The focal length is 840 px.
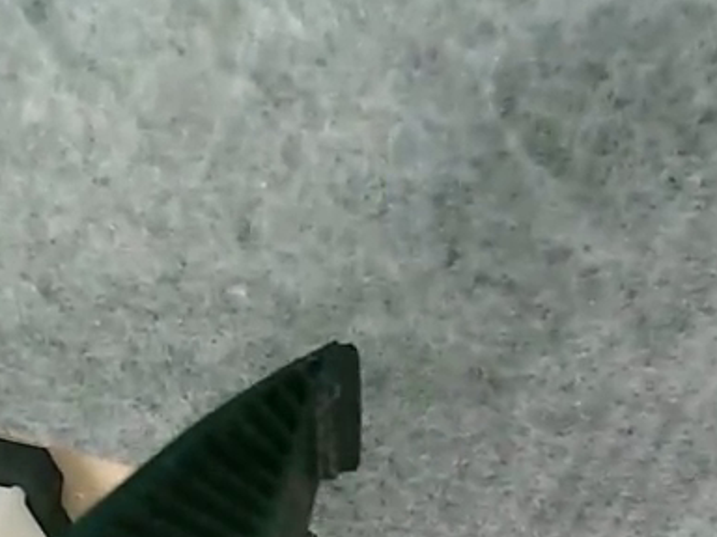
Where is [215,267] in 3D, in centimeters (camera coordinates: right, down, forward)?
(-2.4, 0.0, 14.3)

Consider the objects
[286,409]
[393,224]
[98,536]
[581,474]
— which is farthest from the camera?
[581,474]

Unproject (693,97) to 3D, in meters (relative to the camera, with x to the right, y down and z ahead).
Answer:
(0.050, -0.025, 0.121)

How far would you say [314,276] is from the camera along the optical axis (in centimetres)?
14.2

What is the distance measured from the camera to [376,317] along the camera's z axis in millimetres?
145

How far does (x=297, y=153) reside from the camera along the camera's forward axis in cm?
13.2

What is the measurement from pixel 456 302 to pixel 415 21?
0.157 ft

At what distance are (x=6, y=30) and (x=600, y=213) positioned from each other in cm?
9.4

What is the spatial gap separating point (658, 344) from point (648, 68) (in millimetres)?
49

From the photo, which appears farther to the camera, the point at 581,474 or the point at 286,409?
the point at 581,474

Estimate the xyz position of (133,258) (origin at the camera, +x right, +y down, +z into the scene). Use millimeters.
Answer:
(-37, -2, 144)

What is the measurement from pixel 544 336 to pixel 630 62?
1.93 inches

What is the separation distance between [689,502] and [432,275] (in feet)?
0.230

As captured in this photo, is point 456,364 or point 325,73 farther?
point 456,364

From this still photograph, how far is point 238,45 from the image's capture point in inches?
4.89

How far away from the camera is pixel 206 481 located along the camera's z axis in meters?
0.101

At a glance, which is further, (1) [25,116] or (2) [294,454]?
(1) [25,116]

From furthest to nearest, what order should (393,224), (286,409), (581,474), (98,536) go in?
(581,474)
(393,224)
(286,409)
(98,536)

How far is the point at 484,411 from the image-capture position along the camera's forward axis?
0.153m

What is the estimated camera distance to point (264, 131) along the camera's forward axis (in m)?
0.130

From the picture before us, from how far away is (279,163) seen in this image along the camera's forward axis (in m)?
0.133

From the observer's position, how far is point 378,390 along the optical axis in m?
0.152

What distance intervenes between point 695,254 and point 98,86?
0.097 meters
